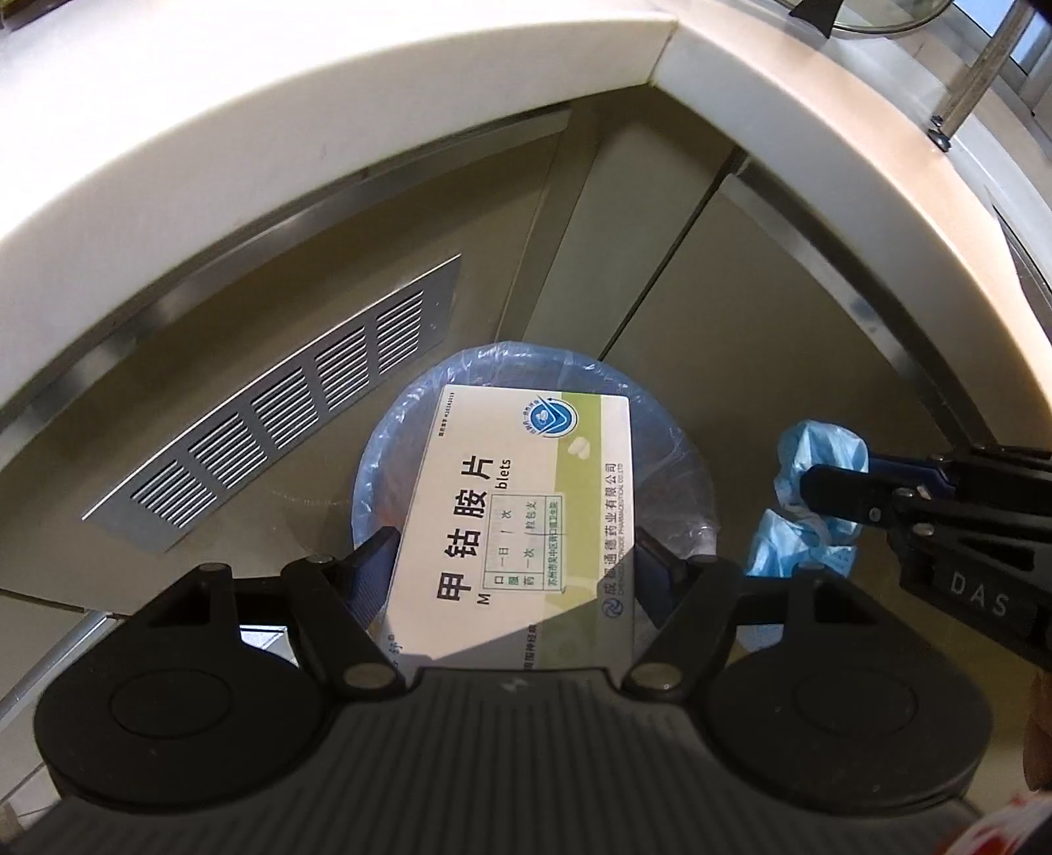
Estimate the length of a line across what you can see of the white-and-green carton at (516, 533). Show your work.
Real size ≈ 6.6 cm
Endpoints: (404, 531), (632, 537)
Size in pixels = √((632 - 404)² + (537 - 531)²) = 228 px
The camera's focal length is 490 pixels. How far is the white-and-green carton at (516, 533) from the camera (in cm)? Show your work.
Depth = focal length · real size / size in pixels = 490 · 6.6 / 228 = 14.2 cm
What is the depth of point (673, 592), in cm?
10.5
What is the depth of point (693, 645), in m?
0.066
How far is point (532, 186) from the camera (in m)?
0.241
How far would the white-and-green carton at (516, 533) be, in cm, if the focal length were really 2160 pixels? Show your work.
Depth = focal length · real size / size in pixels = 2160 · 6.6 / 228 = 62.5 cm
